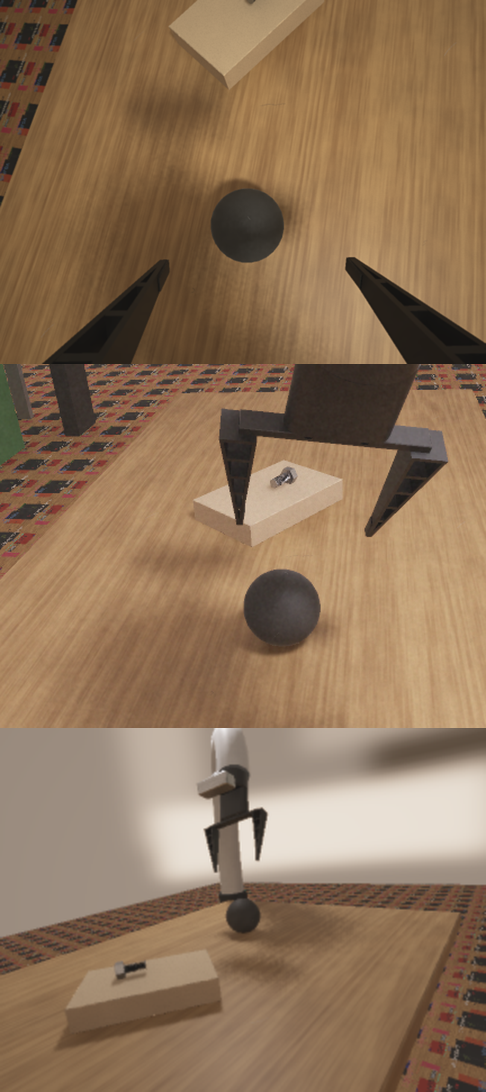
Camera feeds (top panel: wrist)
- deeper of the ball @ (247, 225) and the box @ (236, 33): The box.
- camera depth of the spot at (458, 264): 22.3 cm.
- the spot at (21, 87) compared to the spot at (335, 70), nearer: The spot at (335, 70).
- the spot at (172, 61) depth beyond the spot at (366, 141): 6.2 cm.
- the spot at (152, 129) depth value: 30.5 cm.
- estimated depth of the spot at (258, 98): 29.0 cm.
